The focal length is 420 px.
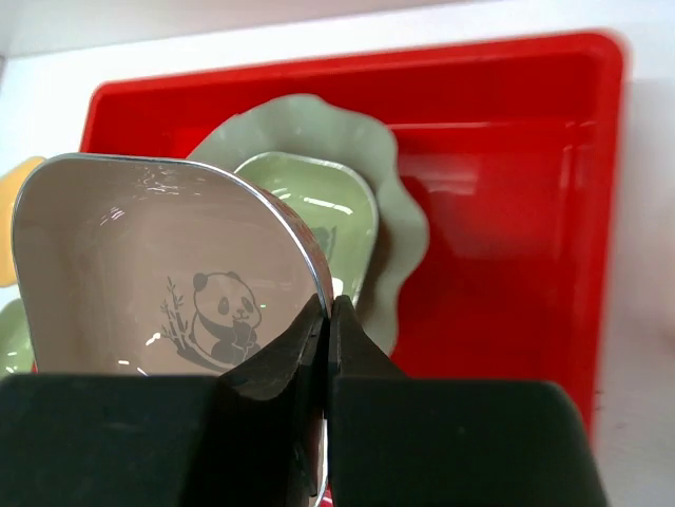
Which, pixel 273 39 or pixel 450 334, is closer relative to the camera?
pixel 450 334

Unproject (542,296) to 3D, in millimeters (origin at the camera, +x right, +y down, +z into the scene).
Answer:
(133, 31, 279)

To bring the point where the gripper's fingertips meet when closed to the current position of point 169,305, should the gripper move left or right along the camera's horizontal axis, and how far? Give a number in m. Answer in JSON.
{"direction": "left", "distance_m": 0.075}

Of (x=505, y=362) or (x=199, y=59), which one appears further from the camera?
(x=199, y=59)

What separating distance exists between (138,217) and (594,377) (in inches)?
8.90

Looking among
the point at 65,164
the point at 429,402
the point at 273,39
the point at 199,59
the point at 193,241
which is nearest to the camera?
the point at 429,402

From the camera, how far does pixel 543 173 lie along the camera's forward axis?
0.955 feet

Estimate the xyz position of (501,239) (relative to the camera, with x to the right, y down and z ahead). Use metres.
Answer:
(0.111, -0.008, 0.297)

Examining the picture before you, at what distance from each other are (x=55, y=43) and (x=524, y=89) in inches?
23.46

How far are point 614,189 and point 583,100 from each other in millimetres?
78

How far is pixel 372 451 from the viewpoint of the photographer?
30 mm

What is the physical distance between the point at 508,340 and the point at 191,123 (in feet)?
1.148

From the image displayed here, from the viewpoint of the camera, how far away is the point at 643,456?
248mm

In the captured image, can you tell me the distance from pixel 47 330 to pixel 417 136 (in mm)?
274

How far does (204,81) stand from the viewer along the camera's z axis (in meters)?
0.334

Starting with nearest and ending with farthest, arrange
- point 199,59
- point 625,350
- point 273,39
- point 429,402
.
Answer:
1. point 429,402
2. point 625,350
3. point 273,39
4. point 199,59

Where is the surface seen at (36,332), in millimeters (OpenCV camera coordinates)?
(-135, 35, 178)

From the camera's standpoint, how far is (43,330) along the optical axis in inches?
7.06

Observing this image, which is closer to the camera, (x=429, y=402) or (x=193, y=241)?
(x=429, y=402)

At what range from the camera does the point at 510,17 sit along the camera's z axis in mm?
322

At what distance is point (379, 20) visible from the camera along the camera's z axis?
0.370 m

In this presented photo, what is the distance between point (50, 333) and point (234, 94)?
23.3cm

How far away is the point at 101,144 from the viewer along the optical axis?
391 mm

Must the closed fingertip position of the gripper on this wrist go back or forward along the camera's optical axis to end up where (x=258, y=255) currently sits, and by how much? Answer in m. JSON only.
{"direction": "forward", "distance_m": 0.020}

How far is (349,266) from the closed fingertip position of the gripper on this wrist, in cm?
17.2

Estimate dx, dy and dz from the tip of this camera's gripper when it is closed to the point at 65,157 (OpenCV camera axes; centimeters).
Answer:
(-9.7, -5.3, 0.1)

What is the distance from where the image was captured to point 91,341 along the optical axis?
0.194 m
